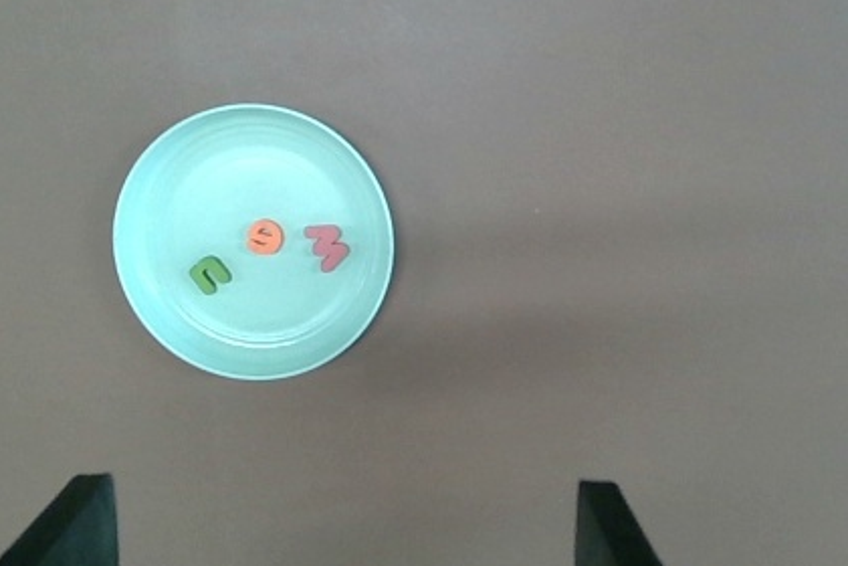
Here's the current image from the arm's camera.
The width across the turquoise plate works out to 20 centimeters.
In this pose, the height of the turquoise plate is 2 centimeters.
